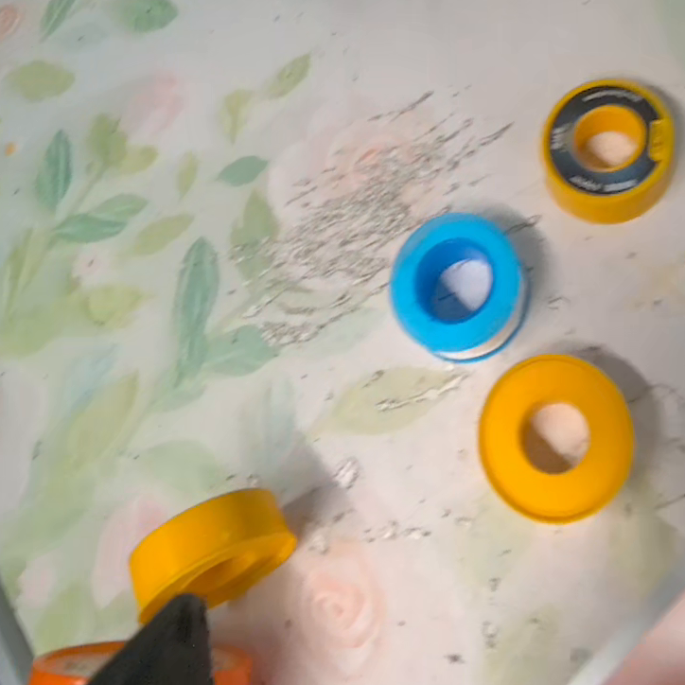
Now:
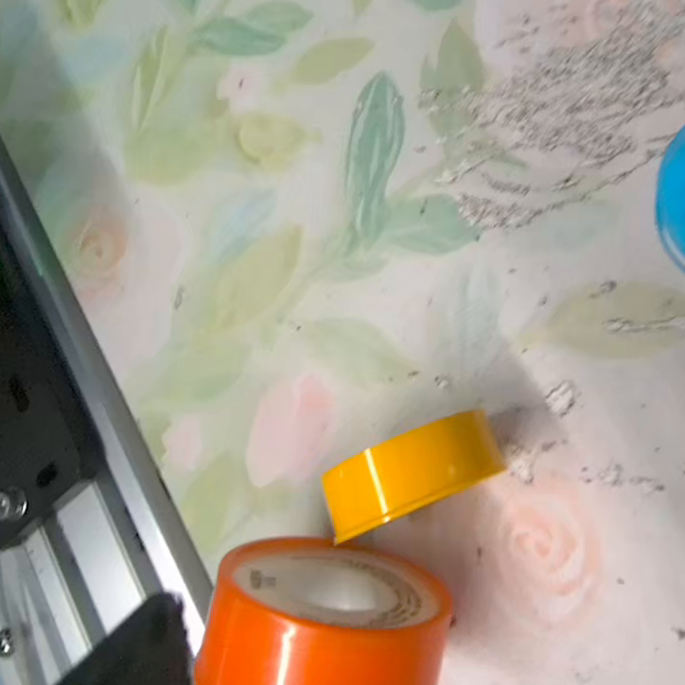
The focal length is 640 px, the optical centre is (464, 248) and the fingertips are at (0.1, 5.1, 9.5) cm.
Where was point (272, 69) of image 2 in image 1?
[115, 248]
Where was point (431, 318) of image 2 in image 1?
[244, 427]
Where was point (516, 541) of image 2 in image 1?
[317, 607]
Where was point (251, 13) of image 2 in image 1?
[99, 207]
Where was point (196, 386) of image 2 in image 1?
[49, 526]
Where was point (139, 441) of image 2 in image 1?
out of view
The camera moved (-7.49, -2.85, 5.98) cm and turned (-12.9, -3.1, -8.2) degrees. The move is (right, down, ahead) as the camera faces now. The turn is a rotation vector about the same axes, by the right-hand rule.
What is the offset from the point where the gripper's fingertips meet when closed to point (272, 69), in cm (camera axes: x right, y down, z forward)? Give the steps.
In image 1: (115, 248)
Lens distortion: small
Corrected for the turn = (115, 248) rotated by (12.9, 3.1, 8.2) degrees = (162, 55)
Disparity in x = 162 - 272 = -110 px
Pixels from centre = 162 - 464 = -302 px
Depth = (focal length * move right - pixels from centre * move ahead) / disparity = (640 * (-7.49) - (-302) * 5.98) / (-110) = (-4793.6 - (-1805.96)) / (-110) = -2987.64 / (-110) = 27.2 cm
Right of the camera ≈ -8.2 cm
Down from the camera ≈ -7.1 cm
Offset = (right, down, depth) - fingertips = (-8.2, -7.1, 27.2) - (0.1, 5.1, 9.5) = (-8.3, -12.2, 17.7) cm
Between the fingers? no
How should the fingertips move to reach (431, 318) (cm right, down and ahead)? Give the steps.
In image 1: (244, 427)
Lens distortion: small
Corrected for the turn = (244, 427) rotated by (12.9, 3.1, 8.2) degrees = (276, 248)
Disparity in x = 276 - 431 = -155 px
Pixels from centre = 276 - 464 = -188 px
Depth = (focal length * move right - pixels from centre * move ahead) / disparity = (640 * (-7.49) - (-188) * 5.98) / (-155) = (-4793.6 - (-1124.24)) / (-155) = -3669.36 / (-155) = 23.7 cm
Right of the camera ≈ -1.2 cm
Down from the camera ≈ 2.4 cm
Offset = (right, down, depth) - fingertips = (-1.2, 2.4, 23.7) - (0.1, 5.1, 9.5) = (-1.3, -2.7, 14.2) cm
Between the fingers? no
